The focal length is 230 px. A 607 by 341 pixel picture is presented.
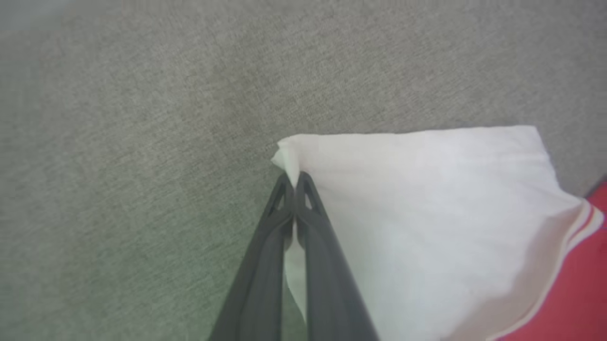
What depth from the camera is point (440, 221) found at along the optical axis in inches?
4.29

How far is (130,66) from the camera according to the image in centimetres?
11.2

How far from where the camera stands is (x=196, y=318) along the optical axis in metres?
0.101

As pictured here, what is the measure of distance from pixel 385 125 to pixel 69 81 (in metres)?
0.158

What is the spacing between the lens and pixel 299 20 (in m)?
0.118

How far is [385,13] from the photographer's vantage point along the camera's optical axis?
12.1cm

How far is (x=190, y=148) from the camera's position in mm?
108

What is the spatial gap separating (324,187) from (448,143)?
0.215 feet

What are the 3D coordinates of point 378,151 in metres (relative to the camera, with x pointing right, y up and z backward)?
(0.036, 0.005, -0.112)

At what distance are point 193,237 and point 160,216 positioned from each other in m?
0.018

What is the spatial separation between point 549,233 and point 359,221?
9.9cm

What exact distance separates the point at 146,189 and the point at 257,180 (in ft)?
0.166

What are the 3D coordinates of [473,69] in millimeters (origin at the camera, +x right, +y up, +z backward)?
(90, 49, -120)

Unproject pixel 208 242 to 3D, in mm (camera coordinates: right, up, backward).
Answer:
(-43, -36, -104)

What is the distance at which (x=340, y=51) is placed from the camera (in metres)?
0.117

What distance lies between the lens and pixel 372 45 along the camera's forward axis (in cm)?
11.8

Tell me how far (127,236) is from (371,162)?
11.7 centimetres

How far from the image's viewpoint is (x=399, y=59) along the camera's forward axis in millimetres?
118
